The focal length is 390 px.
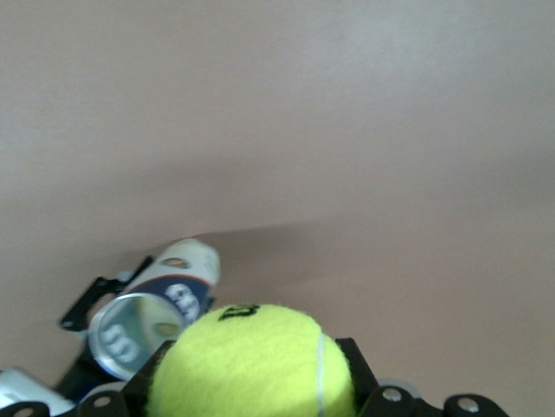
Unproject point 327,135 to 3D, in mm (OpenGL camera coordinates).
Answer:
(62, 89, -482)

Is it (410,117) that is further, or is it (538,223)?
(538,223)

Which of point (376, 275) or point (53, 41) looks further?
point (376, 275)

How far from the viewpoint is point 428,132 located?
1.586 ft

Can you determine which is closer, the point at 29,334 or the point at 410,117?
the point at 410,117

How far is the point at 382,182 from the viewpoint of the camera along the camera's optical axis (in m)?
0.498

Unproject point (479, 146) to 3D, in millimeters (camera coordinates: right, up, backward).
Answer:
(255, 78, -489)

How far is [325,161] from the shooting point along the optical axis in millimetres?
490

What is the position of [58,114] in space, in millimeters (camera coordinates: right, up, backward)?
(-261, 112, -470)

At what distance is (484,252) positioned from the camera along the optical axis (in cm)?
52.5

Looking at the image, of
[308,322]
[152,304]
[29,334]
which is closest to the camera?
[308,322]

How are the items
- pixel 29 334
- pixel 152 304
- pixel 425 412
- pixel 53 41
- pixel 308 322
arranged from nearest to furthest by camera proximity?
1. pixel 425 412
2. pixel 308 322
3. pixel 152 304
4. pixel 53 41
5. pixel 29 334

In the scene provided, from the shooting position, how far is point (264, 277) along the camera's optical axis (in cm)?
52.8

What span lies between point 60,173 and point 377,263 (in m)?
0.421

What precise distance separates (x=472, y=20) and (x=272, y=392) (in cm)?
48.8

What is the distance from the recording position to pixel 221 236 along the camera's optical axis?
1.681ft

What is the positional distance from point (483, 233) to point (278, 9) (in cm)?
38.5

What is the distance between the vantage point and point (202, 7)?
0.444m

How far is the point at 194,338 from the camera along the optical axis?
0.135 metres

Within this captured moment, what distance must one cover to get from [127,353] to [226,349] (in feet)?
0.866

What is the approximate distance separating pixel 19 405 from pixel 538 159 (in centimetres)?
57.1

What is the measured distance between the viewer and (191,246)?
1.549 feet

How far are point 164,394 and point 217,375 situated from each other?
1.9cm
